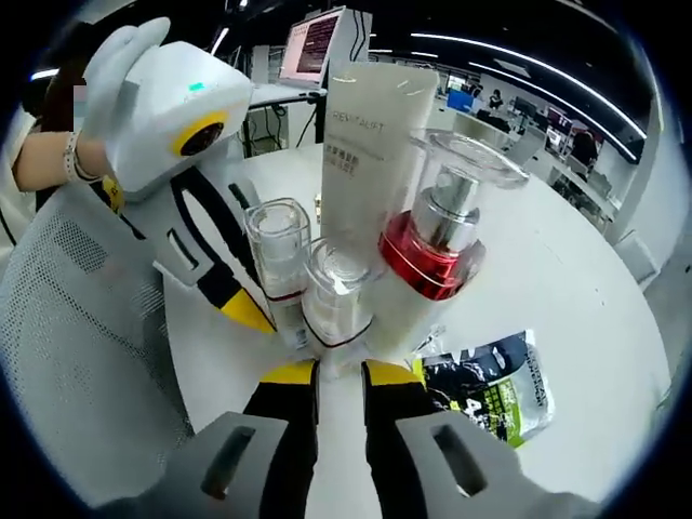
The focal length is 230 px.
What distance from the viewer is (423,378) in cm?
16.1

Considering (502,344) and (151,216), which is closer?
(151,216)

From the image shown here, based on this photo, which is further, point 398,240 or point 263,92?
point 263,92

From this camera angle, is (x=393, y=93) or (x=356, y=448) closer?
(x=393, y=93)

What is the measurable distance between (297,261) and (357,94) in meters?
0.076

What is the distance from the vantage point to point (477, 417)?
130mm

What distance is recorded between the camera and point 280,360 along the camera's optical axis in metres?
0.166

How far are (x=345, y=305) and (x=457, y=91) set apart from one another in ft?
9.390

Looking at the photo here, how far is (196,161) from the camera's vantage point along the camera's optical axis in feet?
0.348

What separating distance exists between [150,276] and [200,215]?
0.121 m

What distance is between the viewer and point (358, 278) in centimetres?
8.1

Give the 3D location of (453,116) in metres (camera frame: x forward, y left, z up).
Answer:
(1.841, -1.160, 1.504)

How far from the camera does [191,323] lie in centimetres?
17.7

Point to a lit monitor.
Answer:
[309, 49]

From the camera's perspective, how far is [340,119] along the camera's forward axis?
0.293ft

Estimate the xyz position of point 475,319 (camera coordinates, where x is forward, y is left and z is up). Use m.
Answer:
(0.202, -0.137, -0.062)

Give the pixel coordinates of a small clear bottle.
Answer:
(336, 297)

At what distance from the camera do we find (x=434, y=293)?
2.93 inches

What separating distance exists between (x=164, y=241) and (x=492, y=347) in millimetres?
275
